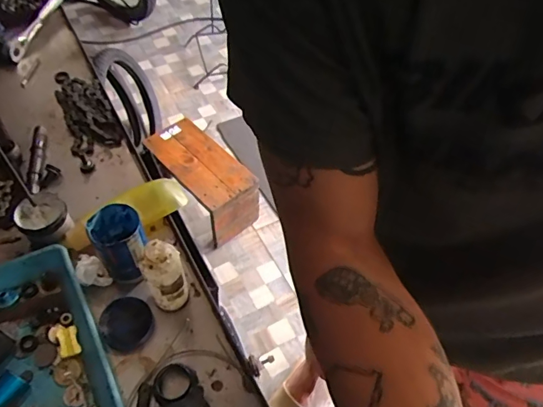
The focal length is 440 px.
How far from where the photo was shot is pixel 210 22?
222.0cm

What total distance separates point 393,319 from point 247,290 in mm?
1237

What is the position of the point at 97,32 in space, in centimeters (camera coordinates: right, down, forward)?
(-88.5, -87.1, 225.9)

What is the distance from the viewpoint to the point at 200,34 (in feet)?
7.249

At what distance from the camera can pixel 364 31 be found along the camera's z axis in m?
0.228

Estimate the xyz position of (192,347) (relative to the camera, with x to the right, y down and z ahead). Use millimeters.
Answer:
(-86, 157, 484)

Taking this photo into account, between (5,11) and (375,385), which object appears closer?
(375,385)

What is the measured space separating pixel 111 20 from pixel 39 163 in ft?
6.933

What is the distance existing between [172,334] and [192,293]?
54 mm

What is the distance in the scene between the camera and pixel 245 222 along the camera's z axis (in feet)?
5.276

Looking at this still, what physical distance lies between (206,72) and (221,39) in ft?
1.033

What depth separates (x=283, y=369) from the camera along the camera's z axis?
4.402 feet

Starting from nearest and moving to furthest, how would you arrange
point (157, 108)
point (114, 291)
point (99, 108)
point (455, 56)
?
1. point (455, 56)
2. point (114, 291)
3. point (99, 108)
4. point (157, 108)

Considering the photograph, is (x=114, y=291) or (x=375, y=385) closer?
(x=375, y=385)

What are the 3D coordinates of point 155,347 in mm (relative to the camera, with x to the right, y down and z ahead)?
(-125, 155, 479)

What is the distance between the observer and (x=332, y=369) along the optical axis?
27.4 cm

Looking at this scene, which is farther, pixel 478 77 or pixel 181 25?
pixel 181 25

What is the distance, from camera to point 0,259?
523 mm

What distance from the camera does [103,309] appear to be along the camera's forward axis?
0.486 m

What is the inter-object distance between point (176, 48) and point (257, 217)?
1046 millimetres

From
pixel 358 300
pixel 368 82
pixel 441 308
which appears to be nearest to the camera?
pixel 368 82

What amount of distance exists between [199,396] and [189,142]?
1216 millimetres

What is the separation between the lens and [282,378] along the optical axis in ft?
4.305
